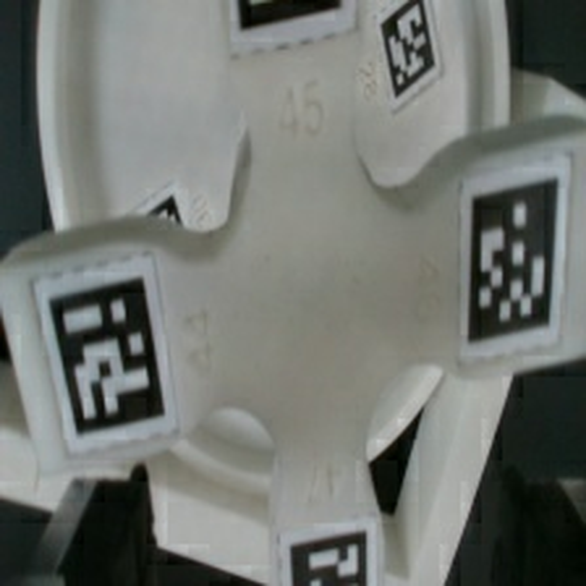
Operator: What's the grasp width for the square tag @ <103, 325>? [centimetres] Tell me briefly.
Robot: Around 2.4 cm, I'd say.
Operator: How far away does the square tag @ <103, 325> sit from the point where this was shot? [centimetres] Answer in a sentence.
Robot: It's 8.8 cm away.
